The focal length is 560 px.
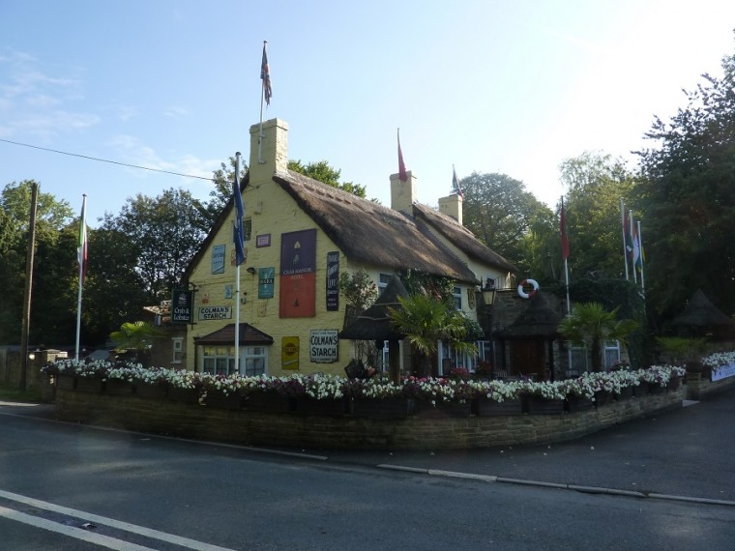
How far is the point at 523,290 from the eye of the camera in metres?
23.4

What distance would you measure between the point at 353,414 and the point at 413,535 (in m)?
5.01

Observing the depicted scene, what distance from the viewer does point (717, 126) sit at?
28.5 m

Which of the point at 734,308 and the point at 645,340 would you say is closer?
the point at 645,340

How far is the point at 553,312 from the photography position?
17.2 metres

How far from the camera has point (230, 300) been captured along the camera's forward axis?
827 inches

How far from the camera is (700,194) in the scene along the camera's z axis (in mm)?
27062

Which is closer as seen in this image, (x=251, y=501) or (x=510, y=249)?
(x=251, y=501)

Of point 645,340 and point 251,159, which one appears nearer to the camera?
point 251,159

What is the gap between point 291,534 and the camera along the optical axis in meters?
5.41

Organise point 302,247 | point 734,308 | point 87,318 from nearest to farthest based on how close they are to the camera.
point 302,247 < point 734,308 < point 87,318

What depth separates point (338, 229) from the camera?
18.3m

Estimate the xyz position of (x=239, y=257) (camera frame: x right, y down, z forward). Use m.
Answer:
(-3.25, -0.45, 14.31)

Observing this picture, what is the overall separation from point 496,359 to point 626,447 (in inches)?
520

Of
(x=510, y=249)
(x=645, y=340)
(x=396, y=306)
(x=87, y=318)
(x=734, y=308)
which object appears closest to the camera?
(x=396, y=306)

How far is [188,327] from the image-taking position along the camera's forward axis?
877 inches

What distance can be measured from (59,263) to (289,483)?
3669cm

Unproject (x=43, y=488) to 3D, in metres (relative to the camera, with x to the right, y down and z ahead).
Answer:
(-4.12, 2.71, 7.17)

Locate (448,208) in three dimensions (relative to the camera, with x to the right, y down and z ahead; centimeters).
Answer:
(473, -394, 3309)

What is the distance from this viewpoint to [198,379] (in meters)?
12.0

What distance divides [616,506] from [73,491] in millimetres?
6648

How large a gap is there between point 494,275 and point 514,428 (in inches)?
686

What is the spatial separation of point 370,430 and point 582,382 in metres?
4.71
